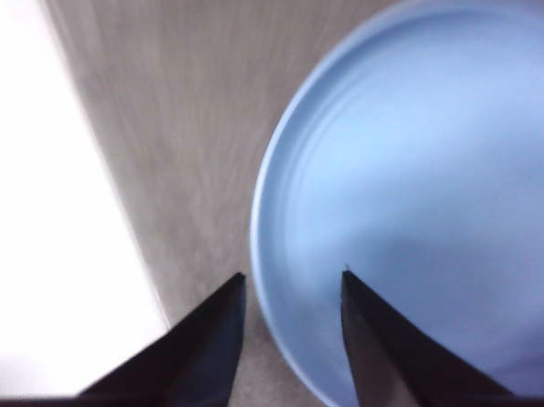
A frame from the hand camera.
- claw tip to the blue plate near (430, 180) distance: 101 mm
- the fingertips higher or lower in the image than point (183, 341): higher
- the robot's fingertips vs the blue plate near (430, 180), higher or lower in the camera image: lower
